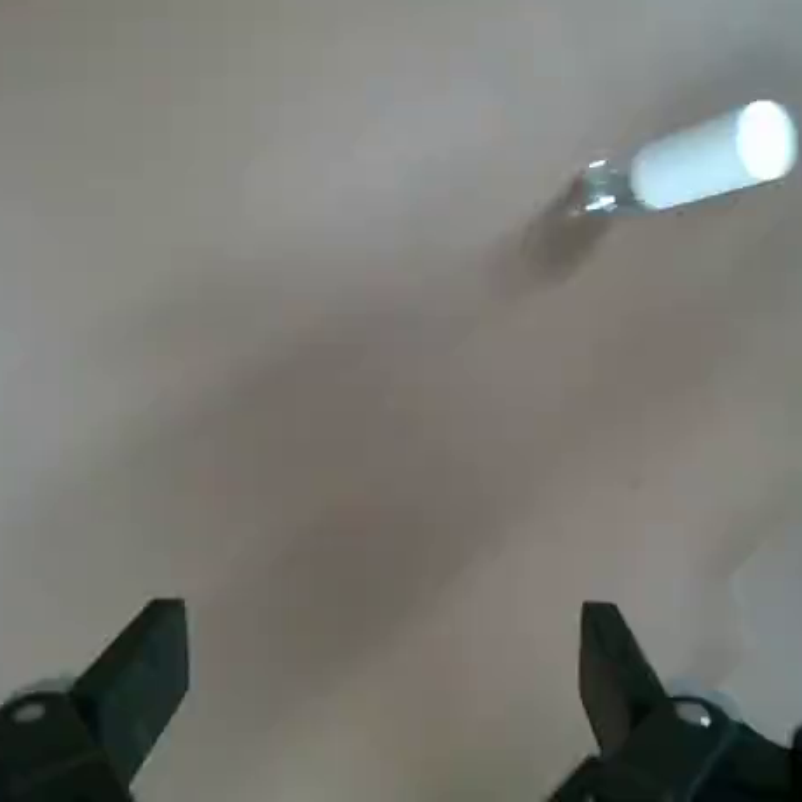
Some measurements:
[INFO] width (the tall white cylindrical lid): 0.06 metres
